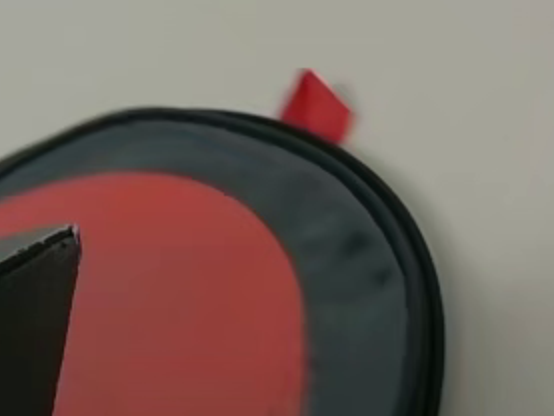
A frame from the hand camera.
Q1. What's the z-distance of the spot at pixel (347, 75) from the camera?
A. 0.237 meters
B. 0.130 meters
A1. A

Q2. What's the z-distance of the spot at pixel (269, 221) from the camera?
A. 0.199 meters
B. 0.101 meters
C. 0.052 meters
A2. A

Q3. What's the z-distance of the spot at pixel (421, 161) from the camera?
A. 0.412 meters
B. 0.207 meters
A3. B

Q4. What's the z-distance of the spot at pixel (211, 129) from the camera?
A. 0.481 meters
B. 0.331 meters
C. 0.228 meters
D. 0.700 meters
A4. C

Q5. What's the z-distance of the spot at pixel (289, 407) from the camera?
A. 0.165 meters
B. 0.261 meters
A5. A

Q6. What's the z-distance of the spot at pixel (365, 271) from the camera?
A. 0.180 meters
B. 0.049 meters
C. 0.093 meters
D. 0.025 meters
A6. A

